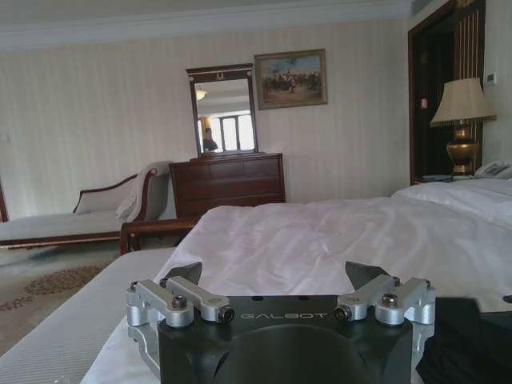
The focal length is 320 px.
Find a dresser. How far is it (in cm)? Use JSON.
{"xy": [206, 183], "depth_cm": 326.7}
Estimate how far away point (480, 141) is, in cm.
256.2
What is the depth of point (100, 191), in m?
3.609
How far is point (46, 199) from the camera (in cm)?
370.9
